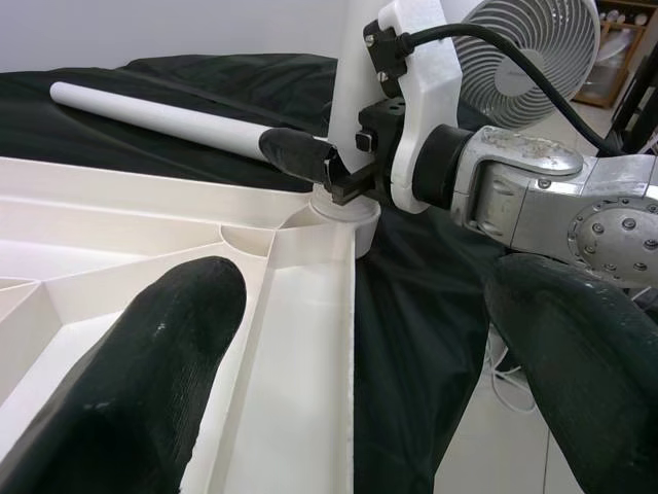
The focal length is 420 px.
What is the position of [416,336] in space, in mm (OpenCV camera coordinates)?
(56, 59, 285)

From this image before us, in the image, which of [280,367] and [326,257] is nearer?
[280,367]

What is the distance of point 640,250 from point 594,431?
0.521ft

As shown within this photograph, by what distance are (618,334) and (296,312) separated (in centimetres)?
21.8

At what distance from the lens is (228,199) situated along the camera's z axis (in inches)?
12.08

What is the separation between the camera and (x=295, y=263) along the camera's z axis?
307 mm

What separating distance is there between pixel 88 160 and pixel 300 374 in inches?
11.30

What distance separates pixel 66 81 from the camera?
1.612ft

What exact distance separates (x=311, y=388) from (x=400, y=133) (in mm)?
158

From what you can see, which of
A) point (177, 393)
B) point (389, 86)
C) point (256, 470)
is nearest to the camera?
point (177, 393)

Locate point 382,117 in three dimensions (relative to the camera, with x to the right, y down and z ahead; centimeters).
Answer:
(2.9, -8.1, 25.5)

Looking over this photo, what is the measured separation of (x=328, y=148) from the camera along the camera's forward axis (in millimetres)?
281

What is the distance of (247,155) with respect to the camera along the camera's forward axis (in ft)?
1.40

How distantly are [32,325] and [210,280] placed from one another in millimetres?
191

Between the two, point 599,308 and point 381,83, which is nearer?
point 599,308

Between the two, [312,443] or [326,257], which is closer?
[312,443]

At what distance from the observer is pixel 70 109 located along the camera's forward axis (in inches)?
17.54

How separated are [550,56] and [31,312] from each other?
56.3 centimetres

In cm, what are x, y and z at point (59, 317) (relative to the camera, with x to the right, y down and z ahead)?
(-15.8, 3.9, 23.5)

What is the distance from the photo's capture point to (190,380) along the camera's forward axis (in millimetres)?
72

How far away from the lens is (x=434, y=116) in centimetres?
24.2

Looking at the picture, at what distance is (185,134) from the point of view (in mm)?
427

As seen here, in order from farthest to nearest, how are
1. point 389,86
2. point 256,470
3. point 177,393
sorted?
point 389,86, point 256,470, point 177,393
